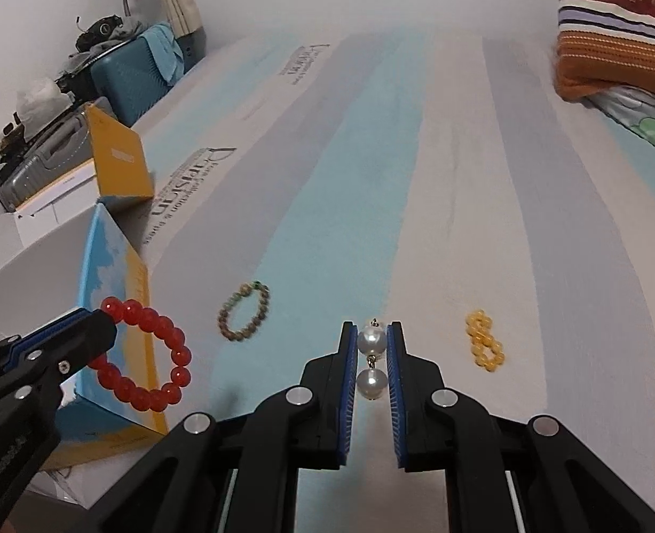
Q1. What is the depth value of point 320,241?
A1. 37.4 centimetres

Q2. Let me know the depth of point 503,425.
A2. 6.9 centimetres

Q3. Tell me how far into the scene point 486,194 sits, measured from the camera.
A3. 38.6 centimetres

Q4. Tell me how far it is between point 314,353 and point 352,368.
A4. 19.6 centimetres

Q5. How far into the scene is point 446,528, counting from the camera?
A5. 17.2 centimetres

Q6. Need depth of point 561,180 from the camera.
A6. 38.3 centimetres

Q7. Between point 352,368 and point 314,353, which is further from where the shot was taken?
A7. point 314,353

